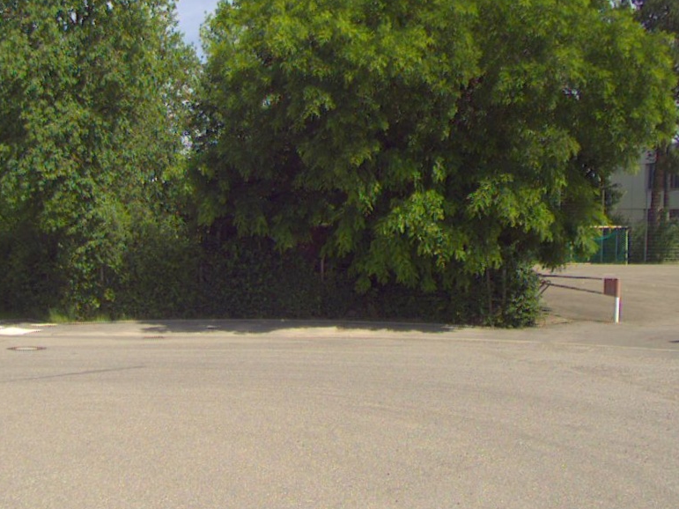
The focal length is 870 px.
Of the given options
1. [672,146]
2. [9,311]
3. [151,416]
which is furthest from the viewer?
[672,146]

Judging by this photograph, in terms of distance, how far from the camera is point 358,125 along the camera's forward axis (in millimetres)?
19063

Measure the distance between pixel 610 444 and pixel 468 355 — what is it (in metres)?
7.19

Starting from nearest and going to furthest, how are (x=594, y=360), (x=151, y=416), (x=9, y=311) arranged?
(x=151, y=416), (x=594, y=360), (x=9, y=311)

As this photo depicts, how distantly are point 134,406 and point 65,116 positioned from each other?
1493cm

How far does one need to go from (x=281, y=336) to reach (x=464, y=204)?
5349mm

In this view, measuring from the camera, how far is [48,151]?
22.1 m

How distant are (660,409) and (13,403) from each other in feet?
22.9

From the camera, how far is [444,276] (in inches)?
862

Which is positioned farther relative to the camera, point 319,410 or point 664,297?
point 664,297

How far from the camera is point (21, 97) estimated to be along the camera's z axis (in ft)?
70.9

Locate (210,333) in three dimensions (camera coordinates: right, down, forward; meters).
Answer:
(-2.75, 1.63, 18.39)

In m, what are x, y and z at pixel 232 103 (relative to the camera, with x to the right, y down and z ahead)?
(-2.52, -3.44, 20.48)

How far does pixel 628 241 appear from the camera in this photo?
55.9m

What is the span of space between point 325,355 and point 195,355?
7.28 feet

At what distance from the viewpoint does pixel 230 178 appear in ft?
73.6

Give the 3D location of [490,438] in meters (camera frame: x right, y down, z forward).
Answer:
(1.30, 1.59, 8.20)

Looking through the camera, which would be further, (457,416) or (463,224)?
(463,224)

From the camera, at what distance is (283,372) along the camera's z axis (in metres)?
12.4

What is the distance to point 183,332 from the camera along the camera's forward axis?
1864 centimetres

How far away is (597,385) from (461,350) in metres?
4.32

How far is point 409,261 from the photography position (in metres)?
21.7
